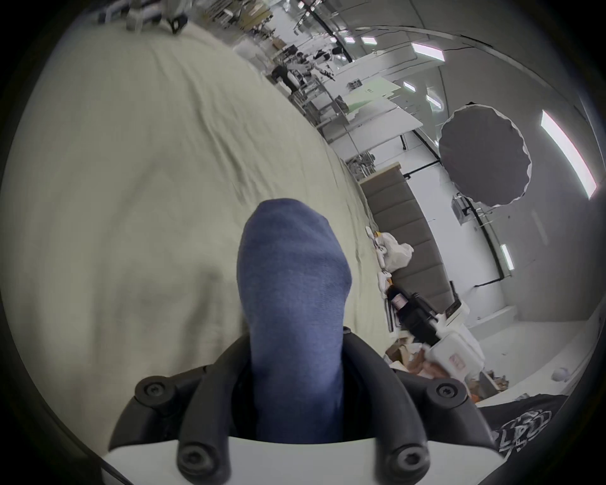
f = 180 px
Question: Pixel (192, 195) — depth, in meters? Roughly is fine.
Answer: 0.18 m

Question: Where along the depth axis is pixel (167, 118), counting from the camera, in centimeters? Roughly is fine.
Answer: 16 cm

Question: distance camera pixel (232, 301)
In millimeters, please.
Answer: 181 mm

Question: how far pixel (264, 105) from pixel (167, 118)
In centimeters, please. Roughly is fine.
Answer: 40 cm

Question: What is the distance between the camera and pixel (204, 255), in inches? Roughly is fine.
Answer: 7 in

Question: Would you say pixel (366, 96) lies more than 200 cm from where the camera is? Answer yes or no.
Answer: Yes

